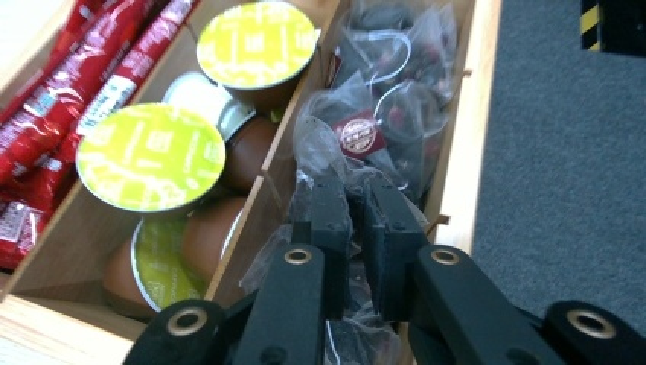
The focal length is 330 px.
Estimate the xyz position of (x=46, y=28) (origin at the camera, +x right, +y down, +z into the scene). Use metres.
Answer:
(-0.146, -0.081, 0.174)

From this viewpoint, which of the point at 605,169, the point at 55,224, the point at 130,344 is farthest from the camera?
the point at 605,169

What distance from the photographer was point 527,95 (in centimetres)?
103.6

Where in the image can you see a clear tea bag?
(335,163)

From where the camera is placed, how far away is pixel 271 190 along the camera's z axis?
5.19 inches

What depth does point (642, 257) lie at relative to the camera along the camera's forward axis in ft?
2.653

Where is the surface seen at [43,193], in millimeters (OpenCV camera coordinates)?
(-130, 5, 153)

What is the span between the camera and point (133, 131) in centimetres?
13.2

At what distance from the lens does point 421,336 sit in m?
0.072

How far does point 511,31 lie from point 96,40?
1345 mm

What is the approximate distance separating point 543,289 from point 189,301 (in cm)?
94.5

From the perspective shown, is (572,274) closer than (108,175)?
No

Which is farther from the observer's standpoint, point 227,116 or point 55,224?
point 227,116

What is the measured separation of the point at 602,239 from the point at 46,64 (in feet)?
3.604

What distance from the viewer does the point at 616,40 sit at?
1.112 meters

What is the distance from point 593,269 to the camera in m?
0.801

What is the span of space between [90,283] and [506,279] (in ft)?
2.907

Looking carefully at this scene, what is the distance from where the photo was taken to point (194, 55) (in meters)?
0.178
